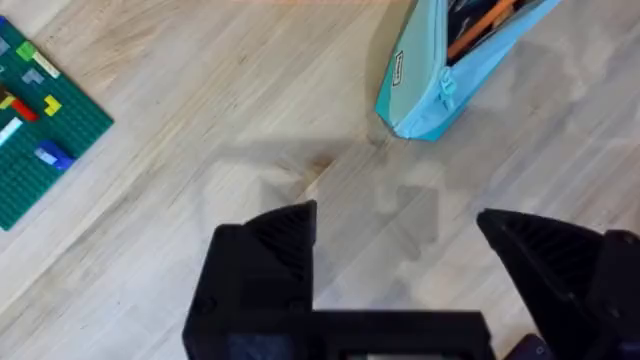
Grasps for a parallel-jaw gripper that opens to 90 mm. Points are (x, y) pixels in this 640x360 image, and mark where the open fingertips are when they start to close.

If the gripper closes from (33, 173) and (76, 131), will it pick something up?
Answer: Yes

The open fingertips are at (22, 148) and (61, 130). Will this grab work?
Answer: No

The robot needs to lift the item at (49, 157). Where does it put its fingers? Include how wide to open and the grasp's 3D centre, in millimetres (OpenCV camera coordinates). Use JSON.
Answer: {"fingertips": [[42, 165], [70, 141]], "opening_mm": 38, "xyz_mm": [-274, -33, 384]}

